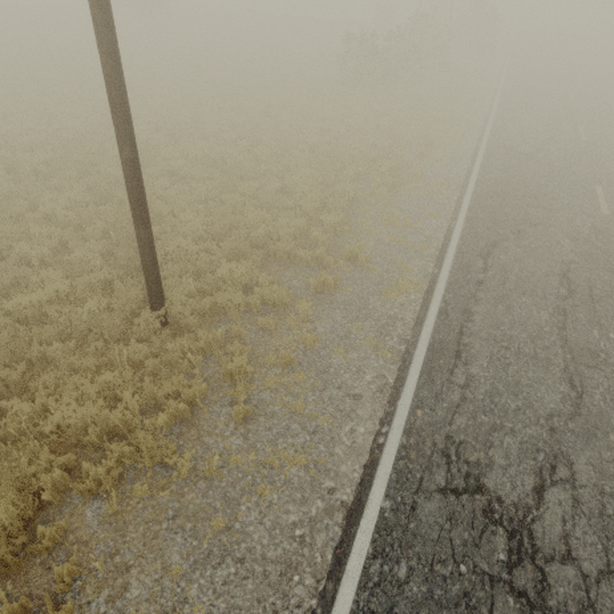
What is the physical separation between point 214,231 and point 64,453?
6322 millimetres

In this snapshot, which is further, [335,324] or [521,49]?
[521,49]

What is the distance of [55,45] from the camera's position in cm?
2682

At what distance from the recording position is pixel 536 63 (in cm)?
3290

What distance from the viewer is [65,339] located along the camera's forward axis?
762 centimetres

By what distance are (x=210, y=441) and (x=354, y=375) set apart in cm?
264

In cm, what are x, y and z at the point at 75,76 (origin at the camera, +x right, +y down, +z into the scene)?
(-1231, -1221, 2176)

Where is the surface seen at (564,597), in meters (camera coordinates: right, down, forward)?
(2.74, 3.12, 4.75)

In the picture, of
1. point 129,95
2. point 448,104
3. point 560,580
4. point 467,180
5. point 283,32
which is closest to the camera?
point 560,580

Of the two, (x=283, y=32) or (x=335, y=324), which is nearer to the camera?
(x=335, y=324)

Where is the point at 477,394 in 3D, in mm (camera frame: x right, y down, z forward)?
(2693, 1386, 6965)

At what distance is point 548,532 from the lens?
5298mm

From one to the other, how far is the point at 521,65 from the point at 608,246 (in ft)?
89.9

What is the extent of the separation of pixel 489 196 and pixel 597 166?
546 centimetres

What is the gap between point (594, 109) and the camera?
22.3 metres

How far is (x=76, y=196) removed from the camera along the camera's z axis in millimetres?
11071

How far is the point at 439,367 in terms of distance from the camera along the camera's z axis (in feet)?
24.3

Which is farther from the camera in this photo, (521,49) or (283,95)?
(521,49)

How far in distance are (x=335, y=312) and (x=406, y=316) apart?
4.58 feet

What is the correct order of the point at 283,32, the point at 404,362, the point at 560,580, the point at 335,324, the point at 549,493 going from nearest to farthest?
the point at 560,580
the point at 549,493
the point at 404,362
the point at 335,324
the point at 283,32

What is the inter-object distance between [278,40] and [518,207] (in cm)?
2949

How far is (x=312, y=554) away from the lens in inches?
198
